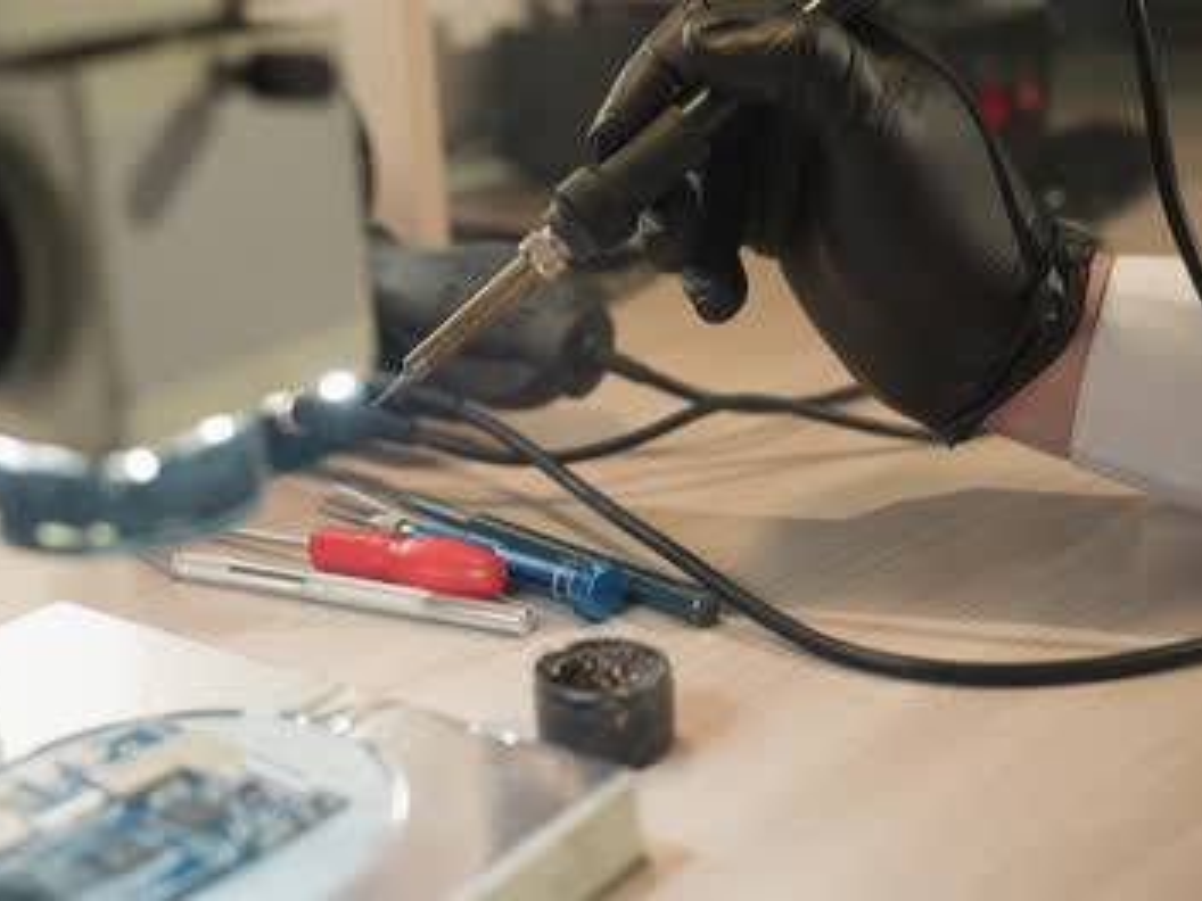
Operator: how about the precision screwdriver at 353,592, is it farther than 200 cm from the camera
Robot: no
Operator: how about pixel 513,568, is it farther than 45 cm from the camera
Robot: yes
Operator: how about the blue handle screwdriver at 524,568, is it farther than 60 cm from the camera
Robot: yes
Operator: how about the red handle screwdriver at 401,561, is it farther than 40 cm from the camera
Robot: yes
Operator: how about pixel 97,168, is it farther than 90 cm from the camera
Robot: no
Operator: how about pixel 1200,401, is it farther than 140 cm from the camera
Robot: no
